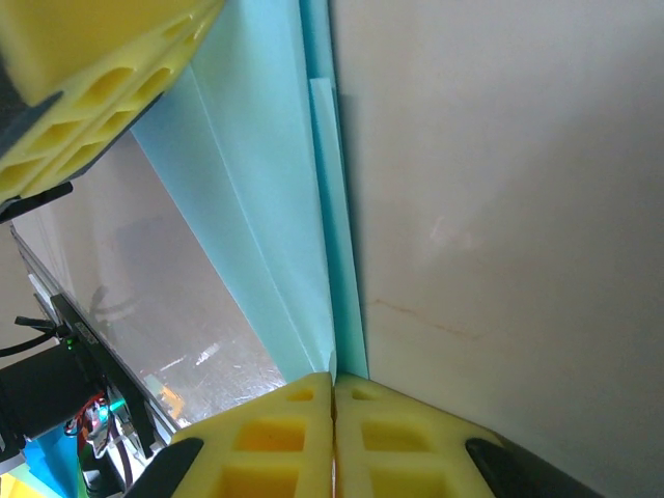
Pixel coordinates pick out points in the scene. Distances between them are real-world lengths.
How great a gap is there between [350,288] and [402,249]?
0.050 ft

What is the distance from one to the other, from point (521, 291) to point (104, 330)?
12.38 inches

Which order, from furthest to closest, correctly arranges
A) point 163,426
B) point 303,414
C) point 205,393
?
point 163,426
point 205,393
point 303,414

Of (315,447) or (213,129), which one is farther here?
(213,129)

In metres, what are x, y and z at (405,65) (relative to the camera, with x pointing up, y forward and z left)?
(0.025, 0.055, -0.010)

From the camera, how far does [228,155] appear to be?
3.50 inches

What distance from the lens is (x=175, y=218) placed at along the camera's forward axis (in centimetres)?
12.9

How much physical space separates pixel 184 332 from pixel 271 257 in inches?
3.59

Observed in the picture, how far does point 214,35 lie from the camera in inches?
2.98

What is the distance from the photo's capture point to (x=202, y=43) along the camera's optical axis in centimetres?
7.9

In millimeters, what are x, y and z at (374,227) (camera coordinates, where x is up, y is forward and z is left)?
(4, 69, -7)

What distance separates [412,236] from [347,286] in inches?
0.75

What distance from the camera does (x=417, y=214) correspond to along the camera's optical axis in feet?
0.20

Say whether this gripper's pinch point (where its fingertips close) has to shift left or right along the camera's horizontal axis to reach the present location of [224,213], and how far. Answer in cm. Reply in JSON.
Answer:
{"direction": "left", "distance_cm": 2.7}

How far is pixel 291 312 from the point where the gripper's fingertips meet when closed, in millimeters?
22

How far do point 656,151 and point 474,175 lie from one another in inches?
0.74

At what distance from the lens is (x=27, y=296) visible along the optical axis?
1.908 feet

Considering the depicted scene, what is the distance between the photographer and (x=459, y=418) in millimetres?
70

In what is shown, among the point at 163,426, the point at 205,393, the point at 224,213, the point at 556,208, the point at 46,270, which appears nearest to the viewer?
the point at 556,208

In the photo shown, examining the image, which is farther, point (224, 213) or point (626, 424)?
point (224, 213)

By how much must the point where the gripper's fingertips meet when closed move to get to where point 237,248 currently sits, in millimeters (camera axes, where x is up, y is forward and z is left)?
(34, 9, 25)

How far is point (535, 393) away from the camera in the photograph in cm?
5.8

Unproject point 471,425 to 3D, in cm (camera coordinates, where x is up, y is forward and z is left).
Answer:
(-3.0, 6.8, -2.4)

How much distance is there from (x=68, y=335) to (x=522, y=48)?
434 mm

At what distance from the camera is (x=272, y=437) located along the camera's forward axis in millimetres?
73

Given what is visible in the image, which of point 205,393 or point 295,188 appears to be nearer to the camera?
point 295,188

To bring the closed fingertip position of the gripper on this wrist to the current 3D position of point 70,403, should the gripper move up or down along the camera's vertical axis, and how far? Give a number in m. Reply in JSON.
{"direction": "down", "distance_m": 0.090}
